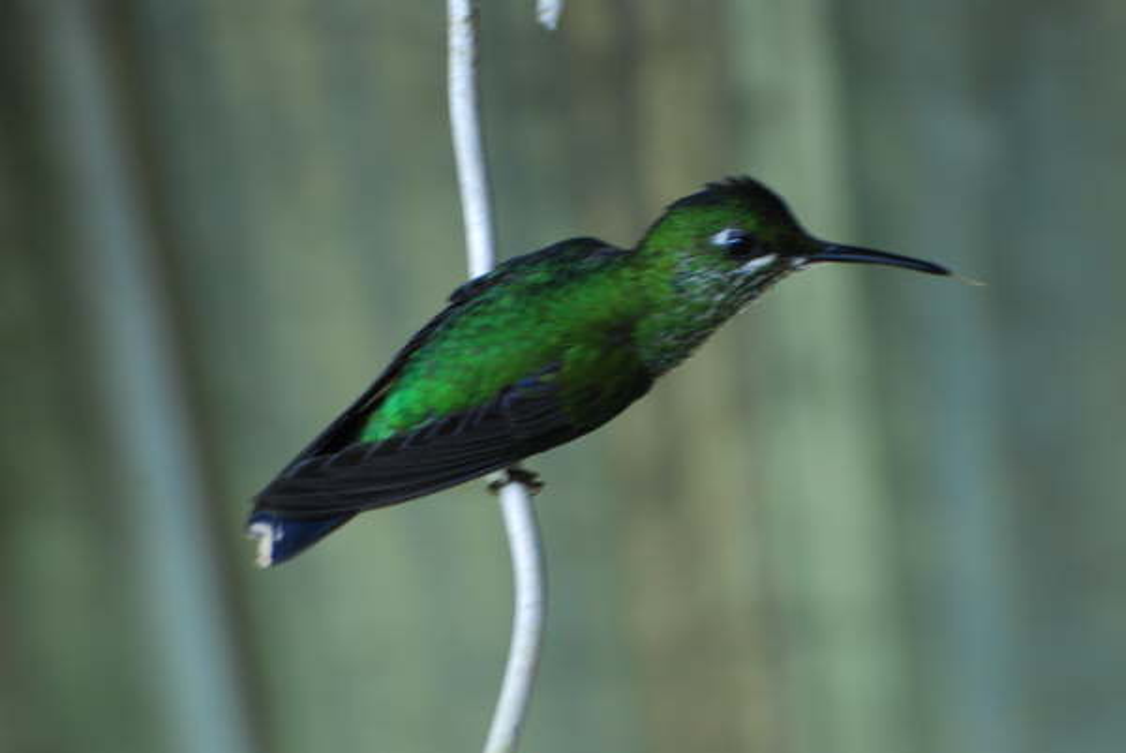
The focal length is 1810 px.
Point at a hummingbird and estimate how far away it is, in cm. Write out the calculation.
Location: (541, 357)
Edge pixels: (248, 521), (794, 222)
Size in the image = √((794 - 248)² + (521 - 222)²) = 623 px
Real size ≈ 10.4 cm
Distance = focal length × real size / size in the image = 1810 × 10.4 / 623 = 30.2 cm
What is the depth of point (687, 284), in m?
0.30
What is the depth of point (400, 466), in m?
0.29
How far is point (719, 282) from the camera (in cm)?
30.1
